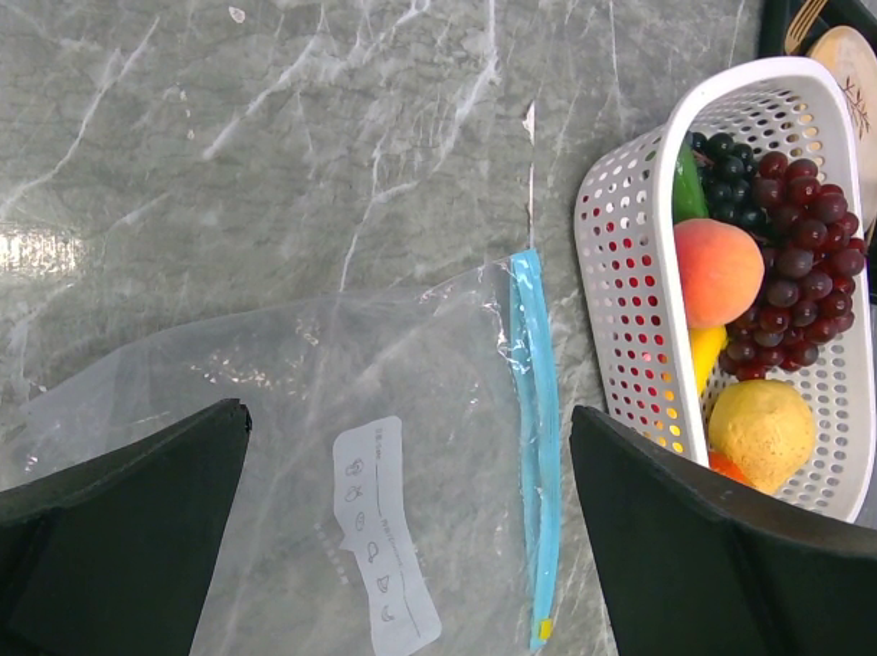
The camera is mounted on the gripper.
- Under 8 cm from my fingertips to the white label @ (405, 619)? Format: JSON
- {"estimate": false}
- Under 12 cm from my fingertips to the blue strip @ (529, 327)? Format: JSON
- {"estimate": false}
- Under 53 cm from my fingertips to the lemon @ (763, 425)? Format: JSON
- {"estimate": true}
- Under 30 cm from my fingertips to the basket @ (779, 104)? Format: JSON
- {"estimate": false}
